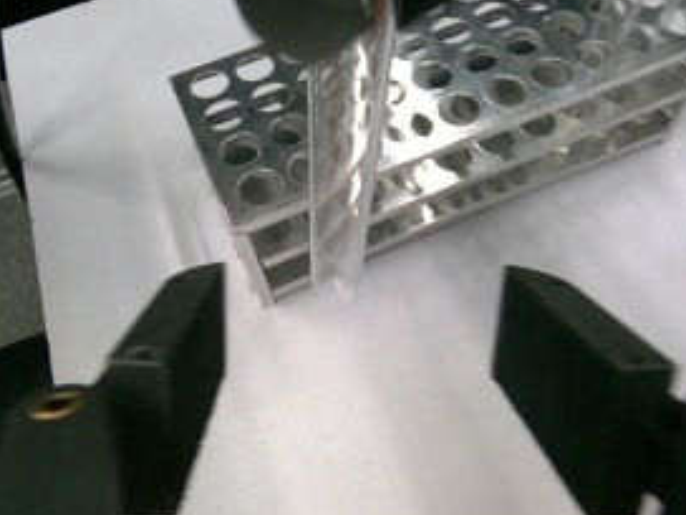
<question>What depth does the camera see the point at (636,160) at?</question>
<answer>Roughly 31.3cm.</answer>
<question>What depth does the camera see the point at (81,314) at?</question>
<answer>Roughly 28.5cm.</answer>
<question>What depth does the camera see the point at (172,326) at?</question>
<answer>Roughly 8.0cm.</answer>
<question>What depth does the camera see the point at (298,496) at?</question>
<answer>Roughly 23.2cm.</answer>
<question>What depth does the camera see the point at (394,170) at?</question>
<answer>Roughly 23.3cm.</answer>
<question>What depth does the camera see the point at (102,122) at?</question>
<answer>Roughly 35.9cm.</answer>
